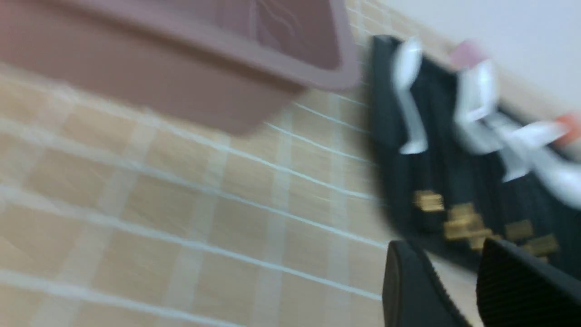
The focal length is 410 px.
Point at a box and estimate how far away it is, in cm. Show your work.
Pixel: (204, 86)
Edge pixels: (19, 66), (360, 66)
Apparent span = 360 - 19 = 341 px
Real span: about 20.1 cm
Depth = focal length * real span / apparent span = 410 * 20.1 / 341 = 24.2 cm
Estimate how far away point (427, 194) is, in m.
0.37
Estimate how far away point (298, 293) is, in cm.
25.6
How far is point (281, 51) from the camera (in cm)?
34.0
